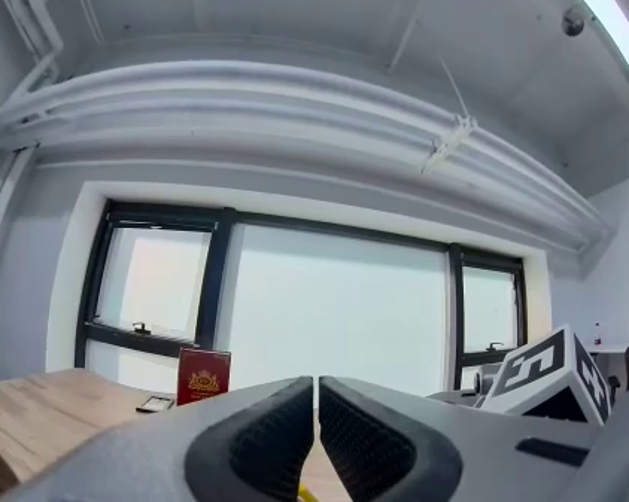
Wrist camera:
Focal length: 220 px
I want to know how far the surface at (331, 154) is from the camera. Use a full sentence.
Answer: The depth of the surface at (331, 154) is 119 cm.
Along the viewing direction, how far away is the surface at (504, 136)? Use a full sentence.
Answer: The surface at (504, 136) lies at roughly 173 cm from the camera.
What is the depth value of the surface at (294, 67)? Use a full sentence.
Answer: From where the picture was taken, the surface at (294, 67) is about 75 cm away.
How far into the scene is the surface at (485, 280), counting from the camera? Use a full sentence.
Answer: The camera is separated from the surface at (485, 280) by 161 cm.
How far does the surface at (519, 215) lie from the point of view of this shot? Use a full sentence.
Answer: Seen from the camera, the surface at (519, 215) lies at a depth of 145 cm.
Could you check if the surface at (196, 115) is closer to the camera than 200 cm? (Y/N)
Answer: Y
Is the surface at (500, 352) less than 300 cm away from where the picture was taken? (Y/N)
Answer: Y
